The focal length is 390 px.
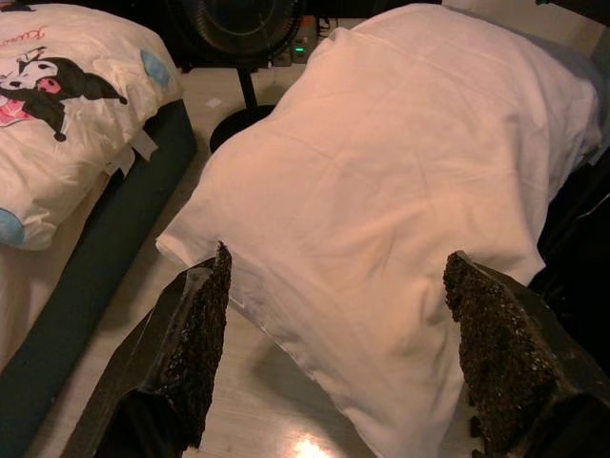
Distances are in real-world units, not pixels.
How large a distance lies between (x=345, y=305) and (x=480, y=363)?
218 millimetres

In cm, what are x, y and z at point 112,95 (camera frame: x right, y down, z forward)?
(-36.7, -24.3, 73.8)

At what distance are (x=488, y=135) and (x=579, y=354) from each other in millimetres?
312

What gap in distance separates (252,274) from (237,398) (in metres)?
0.529

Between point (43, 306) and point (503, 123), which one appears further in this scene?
point (43, 306)

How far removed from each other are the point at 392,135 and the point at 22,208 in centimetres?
54.7

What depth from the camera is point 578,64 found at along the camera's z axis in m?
0.428

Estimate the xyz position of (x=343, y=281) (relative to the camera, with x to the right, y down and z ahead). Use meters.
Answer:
(0.031, 0.047, 0.310)

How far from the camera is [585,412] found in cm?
6.4

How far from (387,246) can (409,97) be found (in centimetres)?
15.2

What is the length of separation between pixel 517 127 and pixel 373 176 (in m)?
0.140

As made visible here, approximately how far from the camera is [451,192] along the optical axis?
0.322m

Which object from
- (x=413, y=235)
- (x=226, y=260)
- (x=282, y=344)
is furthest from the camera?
(x=282, y=344)

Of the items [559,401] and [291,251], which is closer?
[559,401]

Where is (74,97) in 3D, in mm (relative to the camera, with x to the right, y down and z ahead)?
(-411, -224, 689)

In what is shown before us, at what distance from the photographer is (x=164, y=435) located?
0.071 meters

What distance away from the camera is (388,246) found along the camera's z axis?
31.2 centimetres

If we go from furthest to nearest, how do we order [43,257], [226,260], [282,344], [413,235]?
[43,257]
[282,344]
[413,235]
[226,260]

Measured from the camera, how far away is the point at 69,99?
68.0 cm

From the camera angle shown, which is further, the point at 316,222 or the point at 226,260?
the point at 316,222

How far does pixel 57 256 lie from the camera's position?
0.699 meters

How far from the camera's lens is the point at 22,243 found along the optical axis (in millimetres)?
589

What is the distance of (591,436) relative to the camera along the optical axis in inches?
2.89
